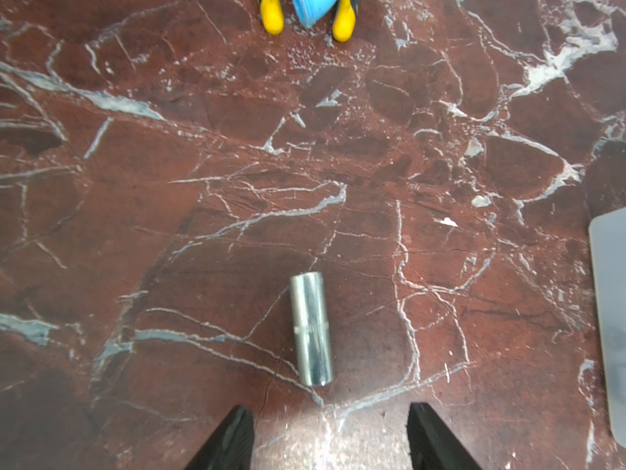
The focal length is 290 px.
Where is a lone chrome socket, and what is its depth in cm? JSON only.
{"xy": [312, 329], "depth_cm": 13.2}
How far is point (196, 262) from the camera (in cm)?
14.0
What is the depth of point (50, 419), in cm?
12.1
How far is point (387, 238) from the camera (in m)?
0.161
